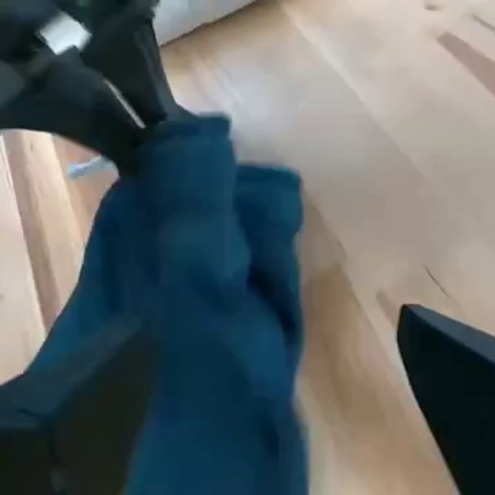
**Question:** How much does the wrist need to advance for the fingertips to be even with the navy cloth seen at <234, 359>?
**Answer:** 45 mm

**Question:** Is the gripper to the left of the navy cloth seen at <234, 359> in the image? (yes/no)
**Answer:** no

